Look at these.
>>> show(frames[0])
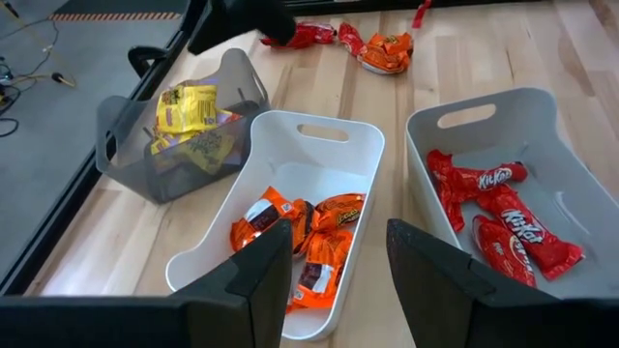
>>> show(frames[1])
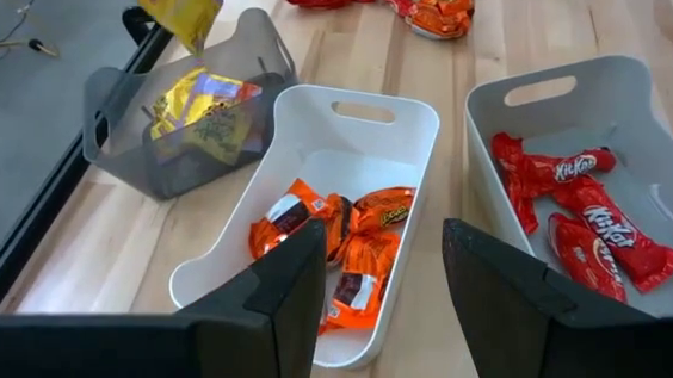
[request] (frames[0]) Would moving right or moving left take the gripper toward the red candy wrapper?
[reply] right
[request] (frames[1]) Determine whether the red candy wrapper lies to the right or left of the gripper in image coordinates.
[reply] right
